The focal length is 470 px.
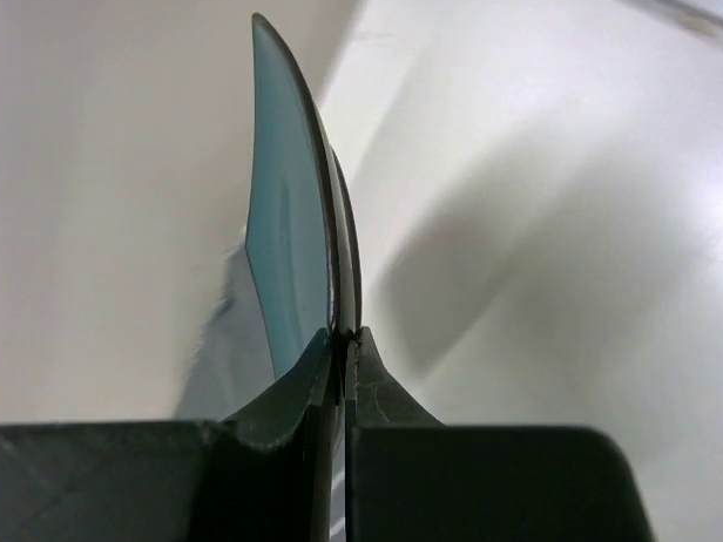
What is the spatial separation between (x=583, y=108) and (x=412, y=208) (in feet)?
0.47

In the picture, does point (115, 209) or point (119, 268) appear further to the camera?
point (119, 268)

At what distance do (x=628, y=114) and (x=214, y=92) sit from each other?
40.8cm

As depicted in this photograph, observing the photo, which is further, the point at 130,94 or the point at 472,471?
the point at 130,94

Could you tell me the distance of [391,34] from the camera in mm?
413

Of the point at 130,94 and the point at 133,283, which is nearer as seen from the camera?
the point at 130,94

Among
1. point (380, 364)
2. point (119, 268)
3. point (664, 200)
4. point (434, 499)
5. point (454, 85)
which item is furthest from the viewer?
point (119, 268)

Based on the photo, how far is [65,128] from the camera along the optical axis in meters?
0.47

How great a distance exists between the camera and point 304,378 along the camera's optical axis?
3.88 inches

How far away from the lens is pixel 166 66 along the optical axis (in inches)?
18.18

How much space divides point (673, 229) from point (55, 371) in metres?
0.81

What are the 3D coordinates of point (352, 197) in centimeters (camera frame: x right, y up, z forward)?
(-0.8, 6.9, 44.0)

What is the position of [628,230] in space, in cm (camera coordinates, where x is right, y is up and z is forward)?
(13.3, 2.0, 22.9)

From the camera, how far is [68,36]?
16.40 inches

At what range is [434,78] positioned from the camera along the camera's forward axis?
359 millimetres

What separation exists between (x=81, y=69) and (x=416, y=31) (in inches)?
12.45

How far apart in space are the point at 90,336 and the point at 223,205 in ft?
0.98

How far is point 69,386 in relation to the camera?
744 mm

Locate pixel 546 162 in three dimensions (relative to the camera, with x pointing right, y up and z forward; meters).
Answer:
(0.108, 0.064, 0.272)

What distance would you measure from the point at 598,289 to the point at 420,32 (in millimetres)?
259

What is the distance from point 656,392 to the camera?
0.696 feet

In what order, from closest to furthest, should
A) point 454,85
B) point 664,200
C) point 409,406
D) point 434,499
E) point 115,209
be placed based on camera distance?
point 434,499, point 409,406, point 664,200, point 454,85, point 115,209

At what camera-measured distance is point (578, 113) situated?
258mm
